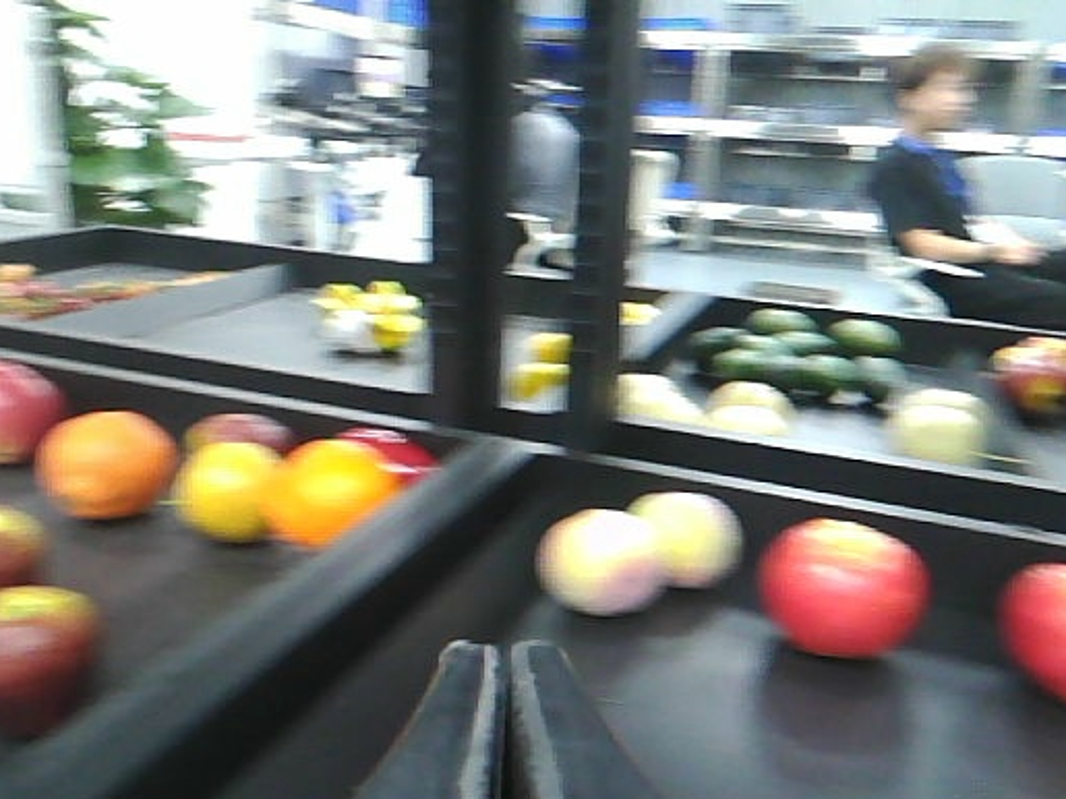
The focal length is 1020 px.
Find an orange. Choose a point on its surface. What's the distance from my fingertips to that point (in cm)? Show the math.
Where the fingertips would meet: pixel (503, 720), depth ~ 12.0 cm
Orange: pixel (104, 464), depth ~ 83.7 cm
Forward = object depth - fingertip depth = 83.7 - 12.0 = 71.7 cm
Right of the fingertips ~ -32.4 cm
Down from the fingertips ~ -3.0 cm
Straight-line distance = sqrt(forward**2 + right**2 + down**2) = sqrt(71.7**2 + (-32.4)**2 + (-3.0)**2) = 78.7 cm
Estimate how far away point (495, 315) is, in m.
0.942
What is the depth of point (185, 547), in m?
0.827
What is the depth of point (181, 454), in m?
1.030
